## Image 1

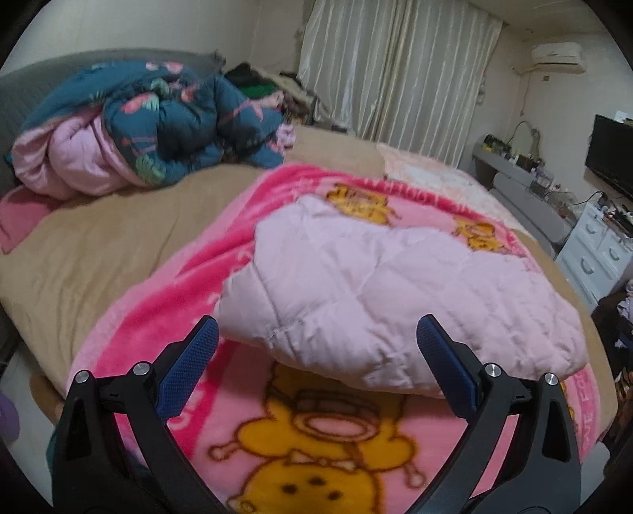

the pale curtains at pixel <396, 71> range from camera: 79.7 inches
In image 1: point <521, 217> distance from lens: 58.5 inches
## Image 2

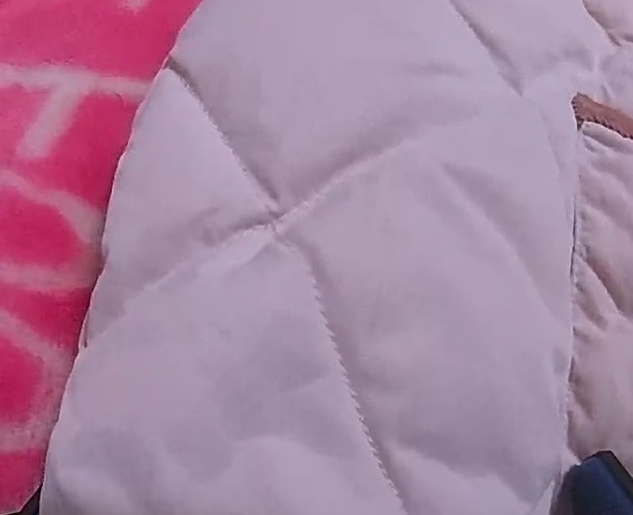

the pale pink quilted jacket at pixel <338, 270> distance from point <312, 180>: 0.6 inches
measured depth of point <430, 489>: 3.0 inches
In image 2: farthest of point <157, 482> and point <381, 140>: Point <381, 140>
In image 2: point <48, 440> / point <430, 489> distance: 2.7 inches
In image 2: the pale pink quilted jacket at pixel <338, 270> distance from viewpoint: 3.3 inches
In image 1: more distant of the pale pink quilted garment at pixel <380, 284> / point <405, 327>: The pale pink quilted garment at pixel <380, 284>
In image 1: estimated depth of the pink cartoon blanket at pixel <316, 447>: 7.2 inches
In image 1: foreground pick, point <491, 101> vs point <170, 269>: Point <170, 269>
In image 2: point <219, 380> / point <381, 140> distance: 1.9 inches
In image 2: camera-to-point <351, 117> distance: 3.8 inches
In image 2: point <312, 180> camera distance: 3.5 inches
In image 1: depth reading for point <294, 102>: 80.0 inches
